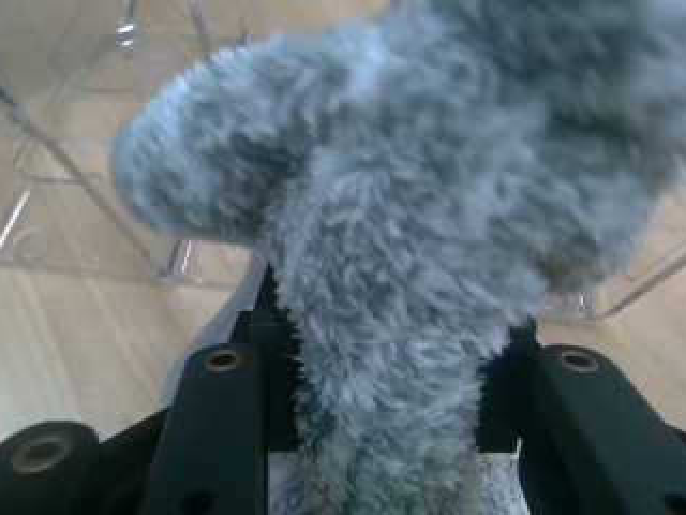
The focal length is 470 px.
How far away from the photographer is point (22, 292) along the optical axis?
0.178 m

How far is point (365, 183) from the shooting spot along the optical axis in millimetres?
63

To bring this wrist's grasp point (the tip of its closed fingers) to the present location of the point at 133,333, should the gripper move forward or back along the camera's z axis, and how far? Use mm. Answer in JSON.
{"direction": "forward", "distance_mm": 56}

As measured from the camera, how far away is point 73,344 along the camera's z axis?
167 millimetres

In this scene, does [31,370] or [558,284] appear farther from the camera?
[31,370]

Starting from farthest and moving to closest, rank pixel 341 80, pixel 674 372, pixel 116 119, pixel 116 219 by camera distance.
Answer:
1. pixel 116 119
2. pixel 116 219
3. pixel 674 372
4. pixel 341 80

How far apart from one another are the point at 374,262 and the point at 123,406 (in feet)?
0.429

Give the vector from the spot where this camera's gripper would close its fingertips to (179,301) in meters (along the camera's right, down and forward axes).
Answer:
(-0.067, 0.010, 0.062)

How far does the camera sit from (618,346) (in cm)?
16.2

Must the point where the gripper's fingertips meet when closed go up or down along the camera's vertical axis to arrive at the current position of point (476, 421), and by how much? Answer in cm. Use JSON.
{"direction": "down", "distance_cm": 2.0}

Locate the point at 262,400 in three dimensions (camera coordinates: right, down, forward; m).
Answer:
(-0.011, 0.019, 0.063)

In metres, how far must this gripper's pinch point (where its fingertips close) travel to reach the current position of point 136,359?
0.099

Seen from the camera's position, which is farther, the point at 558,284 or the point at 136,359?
the point at 136,359

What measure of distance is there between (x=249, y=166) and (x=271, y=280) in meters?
0.024

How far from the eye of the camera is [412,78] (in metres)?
0.060

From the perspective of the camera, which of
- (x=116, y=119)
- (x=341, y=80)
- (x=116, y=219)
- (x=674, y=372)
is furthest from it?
(x=116, y=119)

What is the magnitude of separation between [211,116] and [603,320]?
154mm

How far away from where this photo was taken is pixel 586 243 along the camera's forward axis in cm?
6.0

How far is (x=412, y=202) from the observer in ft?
0.204

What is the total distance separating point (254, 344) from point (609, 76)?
0.197ft

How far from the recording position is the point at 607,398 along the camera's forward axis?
0.062m

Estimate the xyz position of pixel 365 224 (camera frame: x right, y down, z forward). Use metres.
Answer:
(0.003, -0.005, 0.064)

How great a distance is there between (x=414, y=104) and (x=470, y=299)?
0.027 m

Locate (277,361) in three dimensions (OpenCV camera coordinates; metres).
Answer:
(-0.011, 0.017, 0.075)

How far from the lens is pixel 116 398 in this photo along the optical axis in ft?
0.517

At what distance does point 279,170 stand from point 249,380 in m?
0.031

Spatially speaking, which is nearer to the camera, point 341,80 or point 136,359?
point 341,80
